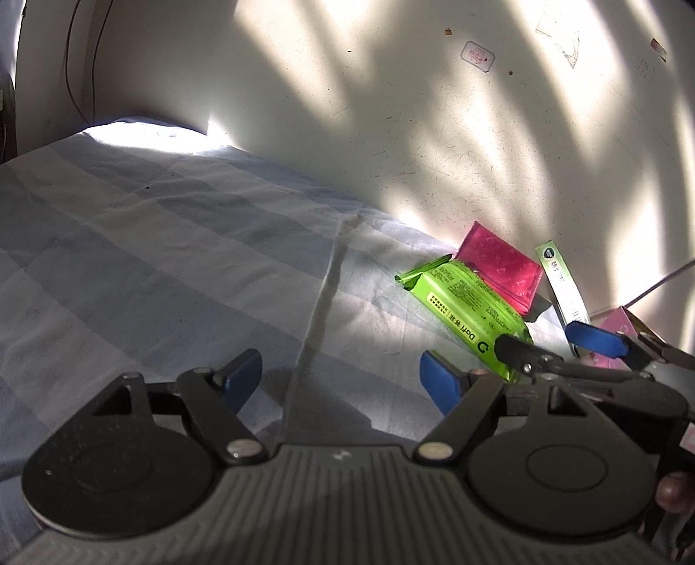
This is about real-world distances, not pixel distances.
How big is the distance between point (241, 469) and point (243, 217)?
23.6 cm

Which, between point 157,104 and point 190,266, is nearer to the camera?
point 190,266

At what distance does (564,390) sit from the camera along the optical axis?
0.07 m

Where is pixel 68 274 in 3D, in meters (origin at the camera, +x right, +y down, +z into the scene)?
(-0.172, -0.003, 0.152)

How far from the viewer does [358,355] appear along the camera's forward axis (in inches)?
7.69

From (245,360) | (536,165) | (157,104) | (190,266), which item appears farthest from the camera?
(157,104)

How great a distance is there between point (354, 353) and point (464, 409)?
123 mm

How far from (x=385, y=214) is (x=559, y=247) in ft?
0.77

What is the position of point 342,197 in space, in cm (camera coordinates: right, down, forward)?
(0.4, -9.3, 36.2)

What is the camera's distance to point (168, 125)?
1.183 ft

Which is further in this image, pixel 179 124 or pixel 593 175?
pixel 179 124

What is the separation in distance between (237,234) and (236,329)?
0.09 m

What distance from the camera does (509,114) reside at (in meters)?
0.28

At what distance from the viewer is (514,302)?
0.968 ft

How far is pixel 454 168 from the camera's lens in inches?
13.13

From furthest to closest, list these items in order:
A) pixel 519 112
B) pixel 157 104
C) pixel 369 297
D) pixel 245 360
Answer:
1. pixel 157 104
2. pixel 519 112
3. pixel 369 297
4. pixel 245 360

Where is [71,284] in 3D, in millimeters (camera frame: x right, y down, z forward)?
(-165, 3, 149)

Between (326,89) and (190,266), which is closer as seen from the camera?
(190,266)

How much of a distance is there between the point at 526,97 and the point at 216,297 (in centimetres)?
35.0

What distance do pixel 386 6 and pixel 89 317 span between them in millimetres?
371

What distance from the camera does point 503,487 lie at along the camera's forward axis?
4.3 centimetres

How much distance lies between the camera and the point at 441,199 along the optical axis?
14.10 inches

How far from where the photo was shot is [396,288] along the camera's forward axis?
264 mm
